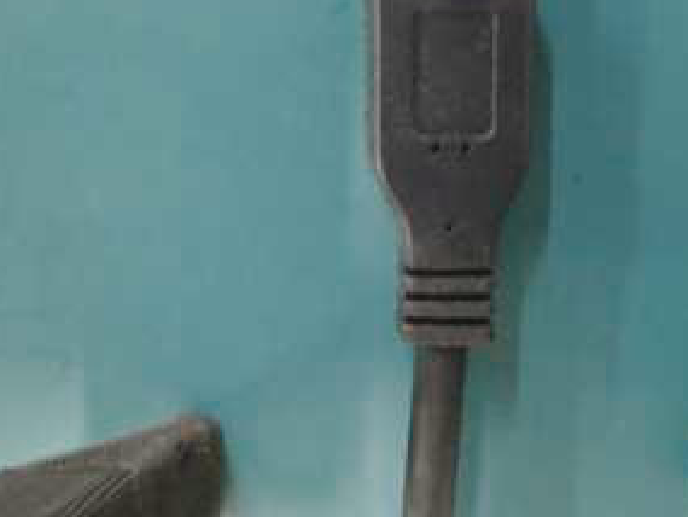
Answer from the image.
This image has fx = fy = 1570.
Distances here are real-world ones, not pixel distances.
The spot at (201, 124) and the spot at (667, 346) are 5.3 centimeters apart.
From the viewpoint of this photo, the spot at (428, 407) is 16.3 centimeters away.
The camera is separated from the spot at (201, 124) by 16.1 centimeters.
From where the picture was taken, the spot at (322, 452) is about 17.0 centimeters away.
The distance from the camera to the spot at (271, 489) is 17.1 centimeters.
